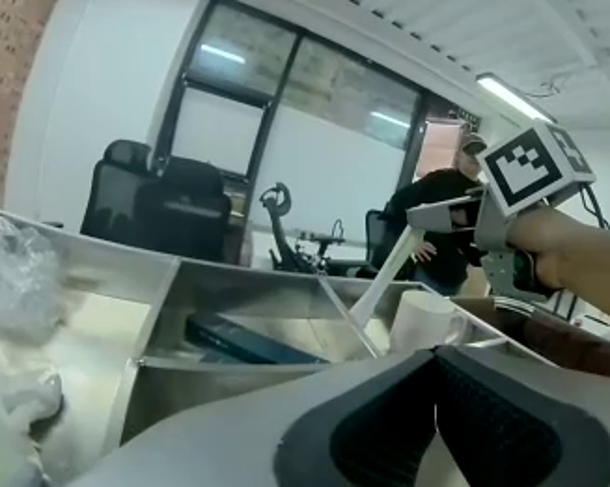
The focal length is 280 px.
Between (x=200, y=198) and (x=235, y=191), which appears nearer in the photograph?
(x=200, y=198)

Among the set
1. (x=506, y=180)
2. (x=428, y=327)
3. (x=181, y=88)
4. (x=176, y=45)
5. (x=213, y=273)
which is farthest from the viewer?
(x=181, y=88)

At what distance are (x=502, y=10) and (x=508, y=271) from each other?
2417mm

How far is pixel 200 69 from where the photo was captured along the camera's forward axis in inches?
99.65

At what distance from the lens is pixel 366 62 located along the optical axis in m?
2.70

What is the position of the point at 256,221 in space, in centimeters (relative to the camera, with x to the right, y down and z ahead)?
(-49.8, -22.2, 304.5)

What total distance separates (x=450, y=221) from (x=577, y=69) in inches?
112.98

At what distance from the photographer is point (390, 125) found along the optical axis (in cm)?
296.2

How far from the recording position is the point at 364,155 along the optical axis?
302.6 cm

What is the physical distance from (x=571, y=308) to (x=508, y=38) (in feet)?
9.76

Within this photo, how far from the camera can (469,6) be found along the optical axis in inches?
57.38

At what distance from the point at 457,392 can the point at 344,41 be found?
316.5 centimetres

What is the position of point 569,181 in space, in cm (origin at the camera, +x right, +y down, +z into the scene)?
(18.8, -4.0, 13.9)

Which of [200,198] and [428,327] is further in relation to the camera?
[200,198]

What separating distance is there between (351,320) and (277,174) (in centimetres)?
273.3

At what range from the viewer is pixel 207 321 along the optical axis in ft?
1.26

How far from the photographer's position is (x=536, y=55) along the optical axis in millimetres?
1557

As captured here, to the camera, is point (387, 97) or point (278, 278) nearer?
point (278, 278)

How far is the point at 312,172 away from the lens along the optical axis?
299.1cm

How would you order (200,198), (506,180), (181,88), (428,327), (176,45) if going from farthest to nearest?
(181,88) > (176,45) > (200,198) > (428,327) > (506,180)

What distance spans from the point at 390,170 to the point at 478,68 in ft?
5.20

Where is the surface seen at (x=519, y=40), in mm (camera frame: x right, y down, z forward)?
(1685, -1748, 1507)

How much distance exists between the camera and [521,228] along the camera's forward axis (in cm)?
17.7
